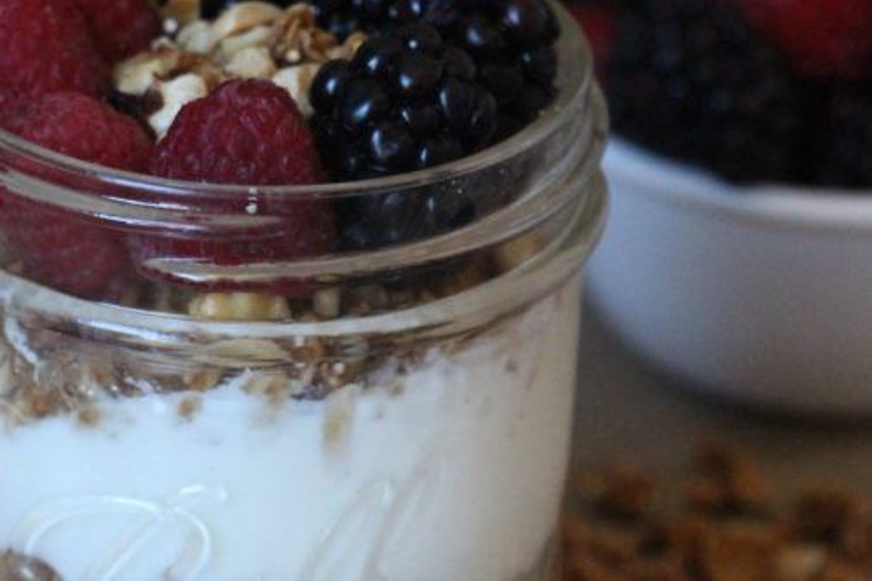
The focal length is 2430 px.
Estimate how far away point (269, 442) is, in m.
0.250
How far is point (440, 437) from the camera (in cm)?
25.8
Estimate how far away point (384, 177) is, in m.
0.247
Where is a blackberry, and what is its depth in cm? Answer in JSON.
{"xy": [400, 129], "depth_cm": 24.7}
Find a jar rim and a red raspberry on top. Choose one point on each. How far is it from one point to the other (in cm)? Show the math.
Jar rim: pixel (335, 189), depth ≈ 24.2 cm
Red raspberry on top: pixel (60, 229), depth ≈ 24.9 cm
Offset across the image ≈ 2.8 cm
Depth offset = 24.9 - 24.2 = 0.7 cm
Distance = sqrt(offset across the image^2 + depth offset^2) = sqrt(2.8^2 + 0.7^2) = 2.9 cm
